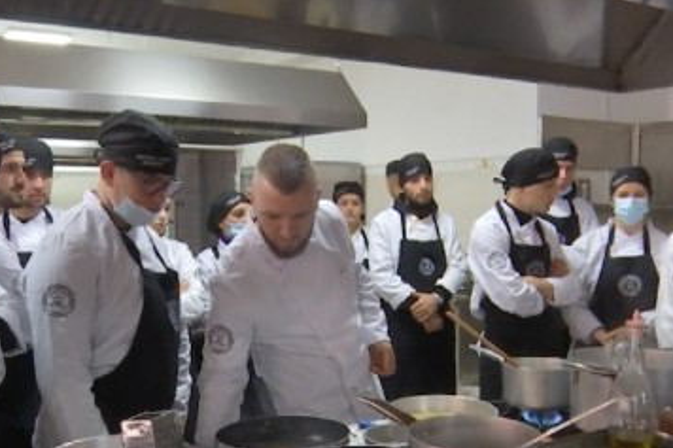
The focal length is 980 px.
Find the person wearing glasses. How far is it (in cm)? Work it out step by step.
Pixel: (108, 295)
Edges: (89, 435), (135, 114)
Size in pixels = √((135 - 89)² + (435 - 114)²) = 324 px
Physical size ≈ 82.1 cm
Depth = focal length · physical size / size in pixels = 980 · 82.1 / 324 = 248.3 cm
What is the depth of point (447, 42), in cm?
216.9
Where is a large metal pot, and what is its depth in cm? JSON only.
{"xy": [660, 371], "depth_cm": 210.1}
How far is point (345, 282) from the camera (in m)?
2.84
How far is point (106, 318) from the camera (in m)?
2.45
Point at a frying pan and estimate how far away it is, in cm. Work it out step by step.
Pixel: (278, 439)
Edges: (218, 445), (350, 431)
Size in pixels = √((350 - 218)² + (445 - 431)²) = 133 px
Physical size ≈ 29.1 cm
Depth = focal length · physical size / size in pixels = 980 · 29.1 / 133 = 214.4 cm
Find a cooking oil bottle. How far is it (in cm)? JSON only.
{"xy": [632, 401], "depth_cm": 191.2}
